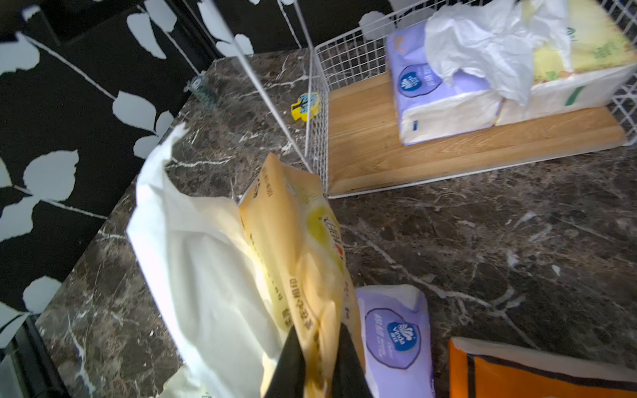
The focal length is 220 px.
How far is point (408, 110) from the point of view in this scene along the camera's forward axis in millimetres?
236

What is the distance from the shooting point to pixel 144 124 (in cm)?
56.4

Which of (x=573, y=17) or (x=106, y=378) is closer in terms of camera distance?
(x=573, y=17)

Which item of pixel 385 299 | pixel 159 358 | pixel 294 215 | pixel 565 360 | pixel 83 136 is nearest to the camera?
pixel 294 215

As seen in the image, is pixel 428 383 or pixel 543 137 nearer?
pixel 428 383

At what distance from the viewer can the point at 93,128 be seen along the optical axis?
0.49m

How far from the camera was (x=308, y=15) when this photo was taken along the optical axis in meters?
0.47

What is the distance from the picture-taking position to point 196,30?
0.60 meters

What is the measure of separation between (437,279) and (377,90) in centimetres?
26.5

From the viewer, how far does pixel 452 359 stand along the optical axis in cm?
15.3

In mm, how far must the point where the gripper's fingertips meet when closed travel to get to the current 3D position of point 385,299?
119

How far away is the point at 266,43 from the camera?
22.24 inches

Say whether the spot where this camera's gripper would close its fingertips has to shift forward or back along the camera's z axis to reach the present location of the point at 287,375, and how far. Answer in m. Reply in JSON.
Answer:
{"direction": "back", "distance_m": 0.031}

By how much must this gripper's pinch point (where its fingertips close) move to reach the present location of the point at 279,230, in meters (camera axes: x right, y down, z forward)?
(-0.017, -0.040, 0.005)

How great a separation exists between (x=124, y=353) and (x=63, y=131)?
43.2cm

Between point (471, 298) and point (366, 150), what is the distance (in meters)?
0.20

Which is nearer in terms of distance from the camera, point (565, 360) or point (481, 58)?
point (565, 360)

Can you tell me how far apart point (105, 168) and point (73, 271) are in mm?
217

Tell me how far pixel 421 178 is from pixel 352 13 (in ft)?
1.17

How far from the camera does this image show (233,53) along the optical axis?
0.64 m

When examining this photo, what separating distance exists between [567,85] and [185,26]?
0.77 metres

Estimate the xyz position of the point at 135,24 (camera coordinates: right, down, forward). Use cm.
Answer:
(-41.4, -38.7, 51.3)

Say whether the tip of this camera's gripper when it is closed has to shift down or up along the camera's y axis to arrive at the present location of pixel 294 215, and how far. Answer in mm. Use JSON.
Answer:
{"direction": "up", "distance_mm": 46}

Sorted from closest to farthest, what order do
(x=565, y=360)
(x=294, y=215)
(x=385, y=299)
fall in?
1. (x=294, y=215)
2. (x=565, y=360)
3. (x=385, y=299)

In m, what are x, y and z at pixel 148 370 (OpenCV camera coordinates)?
(-0.230, 0.213, 0.307)

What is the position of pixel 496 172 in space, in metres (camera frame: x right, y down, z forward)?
(0.201, -0.033, 0.247)

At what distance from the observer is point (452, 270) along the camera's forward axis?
0.738ft
